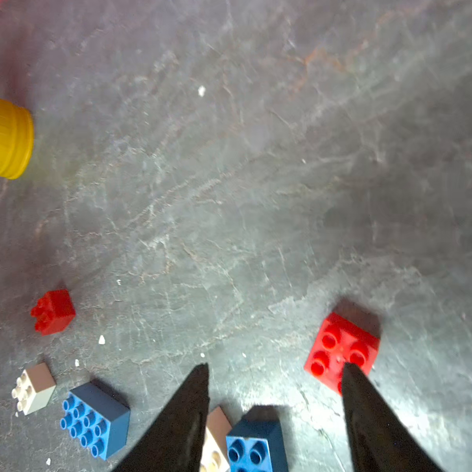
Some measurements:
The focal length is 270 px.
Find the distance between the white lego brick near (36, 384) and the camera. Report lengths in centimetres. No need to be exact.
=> 28cm
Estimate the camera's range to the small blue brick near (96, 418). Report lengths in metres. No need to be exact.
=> 0.23m
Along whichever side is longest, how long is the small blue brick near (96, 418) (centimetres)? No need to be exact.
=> 7cm
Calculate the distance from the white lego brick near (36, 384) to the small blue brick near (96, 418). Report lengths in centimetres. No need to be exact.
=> 11cm
